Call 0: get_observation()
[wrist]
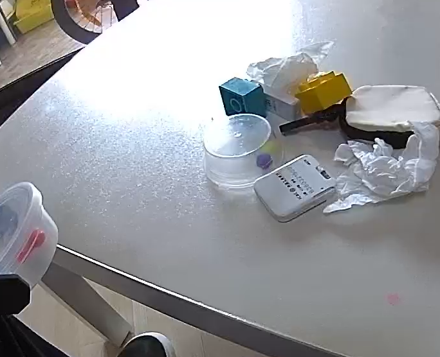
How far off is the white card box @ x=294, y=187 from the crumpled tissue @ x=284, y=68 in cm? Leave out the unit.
11.6

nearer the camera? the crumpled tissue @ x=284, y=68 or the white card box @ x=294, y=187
white card box

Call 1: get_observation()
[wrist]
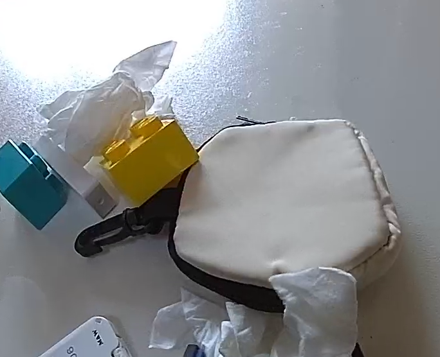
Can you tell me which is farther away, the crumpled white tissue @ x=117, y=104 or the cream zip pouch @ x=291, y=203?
crumpled white tissue

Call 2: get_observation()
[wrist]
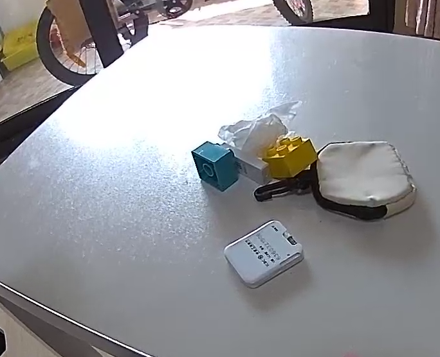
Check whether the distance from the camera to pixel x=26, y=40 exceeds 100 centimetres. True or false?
True.

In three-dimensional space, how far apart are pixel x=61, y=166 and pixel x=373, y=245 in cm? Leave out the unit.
35.1

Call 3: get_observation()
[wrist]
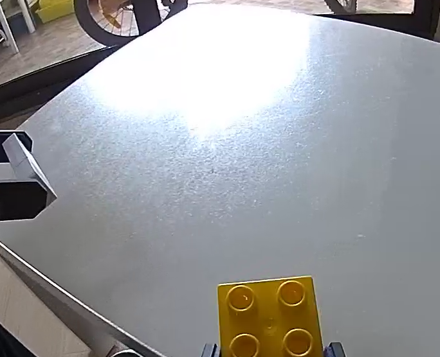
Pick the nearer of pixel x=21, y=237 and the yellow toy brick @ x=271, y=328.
yellow toy brick @ x=271, y=328

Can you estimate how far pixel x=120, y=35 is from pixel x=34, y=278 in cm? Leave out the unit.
151.2

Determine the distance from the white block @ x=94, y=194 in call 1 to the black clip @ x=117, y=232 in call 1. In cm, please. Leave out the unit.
1.9

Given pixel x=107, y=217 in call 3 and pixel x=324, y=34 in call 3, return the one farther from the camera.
pixel x=324, y=34 in call 3

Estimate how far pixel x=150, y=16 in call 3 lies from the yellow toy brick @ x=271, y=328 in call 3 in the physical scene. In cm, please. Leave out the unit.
144.2

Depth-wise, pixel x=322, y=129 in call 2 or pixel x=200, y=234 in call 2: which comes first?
pixel x=200, y=234 in call 2

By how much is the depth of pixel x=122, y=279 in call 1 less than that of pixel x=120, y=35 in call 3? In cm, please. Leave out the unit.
146.8

